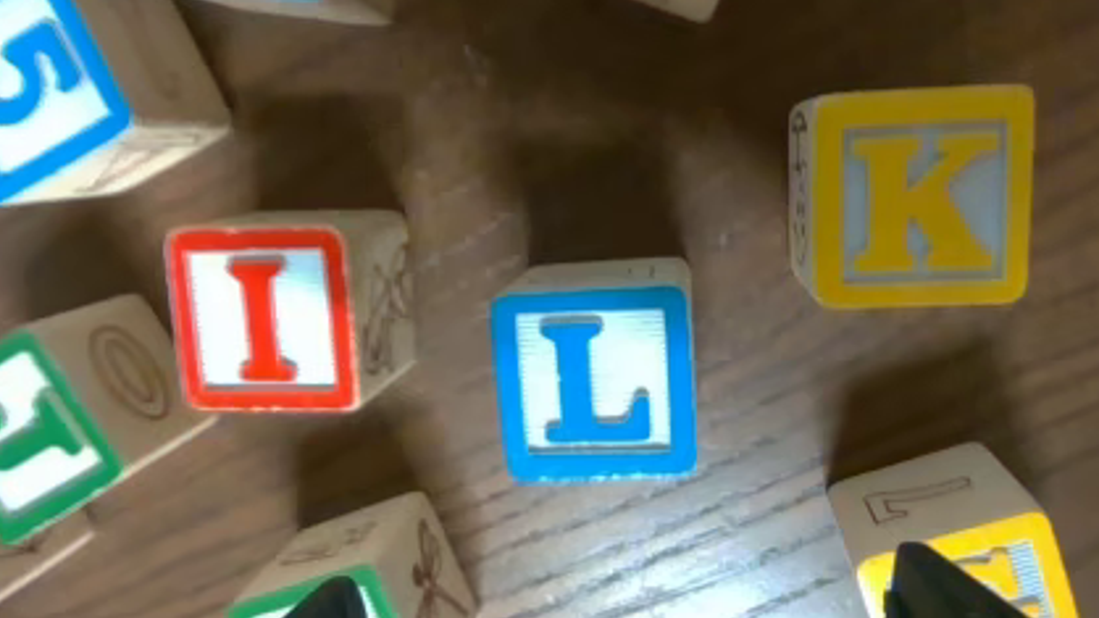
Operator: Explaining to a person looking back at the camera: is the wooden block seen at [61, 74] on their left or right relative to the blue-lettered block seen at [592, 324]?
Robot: right
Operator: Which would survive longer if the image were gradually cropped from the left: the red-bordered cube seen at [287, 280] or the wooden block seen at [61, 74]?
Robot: the red-bordered cube
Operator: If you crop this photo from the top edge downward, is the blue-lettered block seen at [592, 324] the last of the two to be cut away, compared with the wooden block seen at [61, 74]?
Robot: yes
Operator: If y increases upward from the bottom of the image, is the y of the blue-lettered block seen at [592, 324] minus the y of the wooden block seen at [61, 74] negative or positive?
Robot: negative
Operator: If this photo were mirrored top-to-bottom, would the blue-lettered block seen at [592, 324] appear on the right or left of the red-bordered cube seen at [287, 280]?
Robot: right
